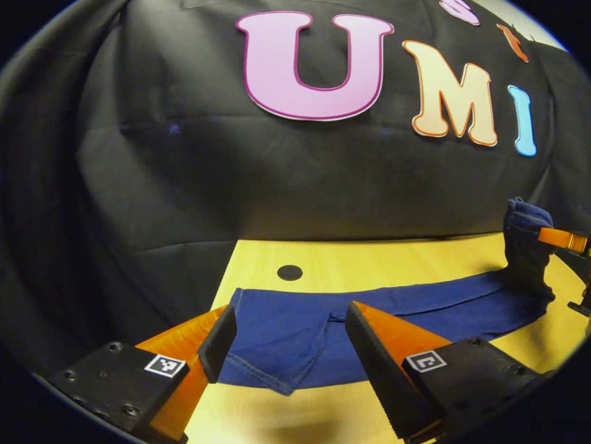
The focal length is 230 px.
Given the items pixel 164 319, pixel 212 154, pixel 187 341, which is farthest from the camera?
pixel 164 319

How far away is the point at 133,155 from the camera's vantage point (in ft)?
1.394

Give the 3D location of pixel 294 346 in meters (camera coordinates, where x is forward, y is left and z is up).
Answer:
(0.296, 0.000, -0.211)

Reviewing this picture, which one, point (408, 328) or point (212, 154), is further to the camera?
point (212, 154)

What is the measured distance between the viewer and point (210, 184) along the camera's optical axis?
1.639ft

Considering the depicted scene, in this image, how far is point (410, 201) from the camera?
1.756 ft

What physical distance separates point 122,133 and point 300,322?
0.594 metres

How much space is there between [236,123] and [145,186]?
289 mm

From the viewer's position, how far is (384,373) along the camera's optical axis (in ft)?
0.243

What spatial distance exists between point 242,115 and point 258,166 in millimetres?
130

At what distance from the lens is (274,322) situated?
1.125ft

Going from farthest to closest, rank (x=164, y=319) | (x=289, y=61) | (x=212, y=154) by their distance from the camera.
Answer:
(x=164, y=319) → (x=212, y=154) → (x=289, y=61)

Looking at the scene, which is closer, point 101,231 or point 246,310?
point 246,310

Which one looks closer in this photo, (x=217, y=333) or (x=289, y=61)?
(x=217, y=333)

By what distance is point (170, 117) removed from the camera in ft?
1.295

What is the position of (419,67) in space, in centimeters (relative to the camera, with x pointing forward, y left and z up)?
(35.1, -29.0, 39.6)

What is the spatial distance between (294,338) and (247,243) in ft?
1.160

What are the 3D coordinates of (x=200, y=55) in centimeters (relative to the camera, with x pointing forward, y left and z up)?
(32.7, 19.6, 39.2)

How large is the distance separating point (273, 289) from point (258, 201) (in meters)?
0.232

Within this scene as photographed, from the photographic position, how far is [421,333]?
0.312 feet

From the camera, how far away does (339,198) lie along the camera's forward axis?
52.9cm

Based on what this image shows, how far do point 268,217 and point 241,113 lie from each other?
0.287 m

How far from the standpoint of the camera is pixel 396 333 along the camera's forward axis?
100 mm
